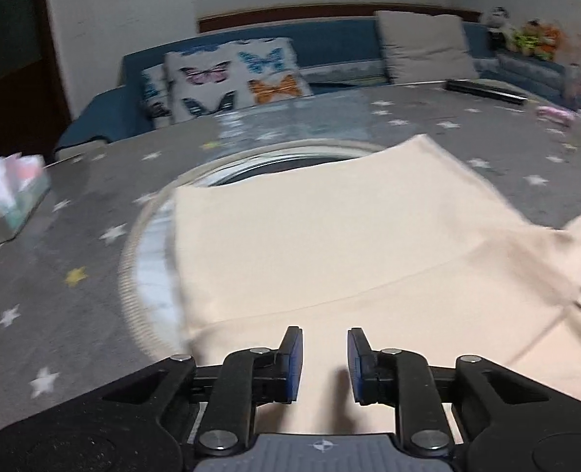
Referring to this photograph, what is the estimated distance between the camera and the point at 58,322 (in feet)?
0.772

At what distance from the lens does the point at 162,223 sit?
0.331 m

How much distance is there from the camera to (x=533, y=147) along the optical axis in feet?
1.304

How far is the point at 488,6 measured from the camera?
1.989 metres

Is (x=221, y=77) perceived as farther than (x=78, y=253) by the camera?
Yes

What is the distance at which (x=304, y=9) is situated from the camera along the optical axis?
1.921 meters

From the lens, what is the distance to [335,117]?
19.84 inches

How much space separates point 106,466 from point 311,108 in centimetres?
55.1

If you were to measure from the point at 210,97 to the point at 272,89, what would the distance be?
26.2cm

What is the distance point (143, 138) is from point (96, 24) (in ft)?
5.151

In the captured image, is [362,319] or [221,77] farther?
[221,77]

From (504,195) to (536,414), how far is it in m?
0.308

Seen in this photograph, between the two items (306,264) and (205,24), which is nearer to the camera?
(306,264)

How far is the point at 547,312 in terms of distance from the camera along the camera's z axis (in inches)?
7.23

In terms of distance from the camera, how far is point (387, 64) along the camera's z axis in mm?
1829

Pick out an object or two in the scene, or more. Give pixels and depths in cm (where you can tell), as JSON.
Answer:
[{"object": "dark remote", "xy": [486, 92], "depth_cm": 57.3}, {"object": "star-patterned table", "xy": [30, 295], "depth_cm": 26.4}, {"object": "cream garment", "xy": [347, 246], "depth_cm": 27.1}, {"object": "tissue box", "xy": [6, 203]}, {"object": "counter", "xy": [79, 207], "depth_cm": 37.7}, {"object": "round glass turntable", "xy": [147, 266]}]

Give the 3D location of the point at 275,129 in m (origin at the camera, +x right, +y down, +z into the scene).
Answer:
(-0.022, -0.146, 0.486)

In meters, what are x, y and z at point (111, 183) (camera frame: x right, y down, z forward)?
(-0.225, -0.066, 0.415)
